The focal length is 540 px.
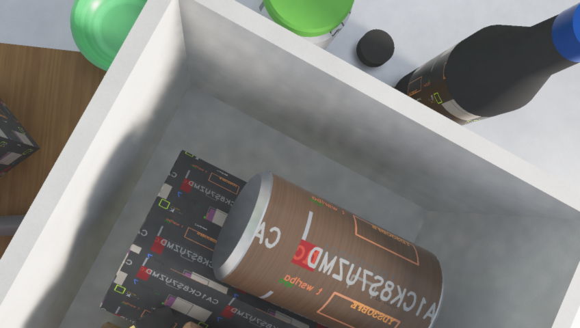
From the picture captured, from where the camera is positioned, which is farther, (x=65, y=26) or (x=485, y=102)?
(x=65, y=26)

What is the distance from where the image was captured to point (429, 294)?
0.988ft

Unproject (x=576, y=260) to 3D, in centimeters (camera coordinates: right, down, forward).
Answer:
(14.8, 5.0, 28.2)

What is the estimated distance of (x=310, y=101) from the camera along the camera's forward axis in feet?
1.088

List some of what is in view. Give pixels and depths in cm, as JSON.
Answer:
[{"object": "bottle", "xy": [496, 68], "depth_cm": 34.0}, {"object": "cap", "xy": [375, 48], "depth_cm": 48.9}, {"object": "can", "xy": [325, 260], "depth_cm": 28.2}]

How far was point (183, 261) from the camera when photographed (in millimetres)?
314

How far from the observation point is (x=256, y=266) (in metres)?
0.276

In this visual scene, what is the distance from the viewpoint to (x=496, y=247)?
1.180 ft

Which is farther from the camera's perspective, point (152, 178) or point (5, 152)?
point (152, 178)

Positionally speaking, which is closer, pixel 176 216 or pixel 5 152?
pixel 176 216

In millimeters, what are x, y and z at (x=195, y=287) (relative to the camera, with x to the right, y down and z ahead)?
(-54, 71, 313)

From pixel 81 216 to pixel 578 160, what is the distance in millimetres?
456

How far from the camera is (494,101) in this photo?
357 mm

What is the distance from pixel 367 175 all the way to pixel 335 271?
0.658 feet

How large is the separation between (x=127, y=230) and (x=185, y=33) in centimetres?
20.3

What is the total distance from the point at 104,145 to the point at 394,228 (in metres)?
0.293

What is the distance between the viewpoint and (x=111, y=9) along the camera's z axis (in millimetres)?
464

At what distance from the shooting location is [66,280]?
1.194 feet
